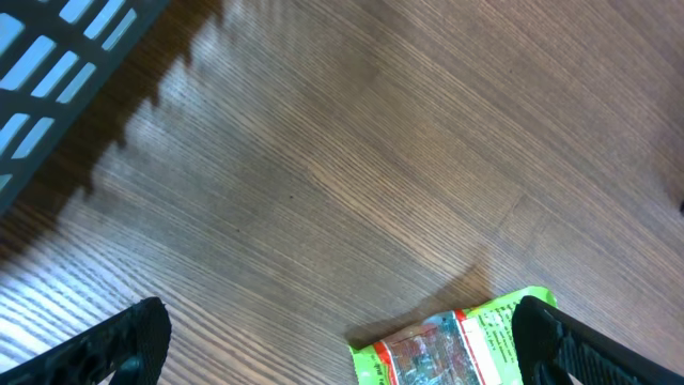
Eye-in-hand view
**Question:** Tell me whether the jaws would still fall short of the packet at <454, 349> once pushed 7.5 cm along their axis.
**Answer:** Yes.

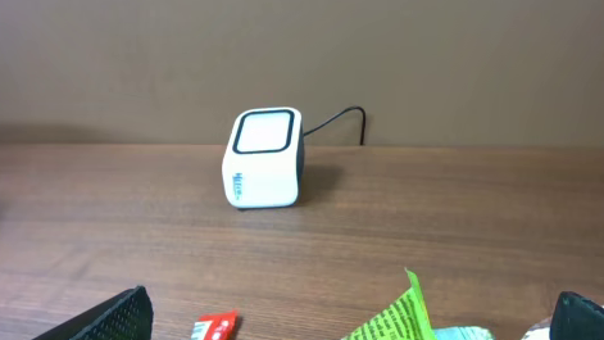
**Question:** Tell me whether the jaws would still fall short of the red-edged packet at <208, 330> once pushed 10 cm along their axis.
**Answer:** Yes.

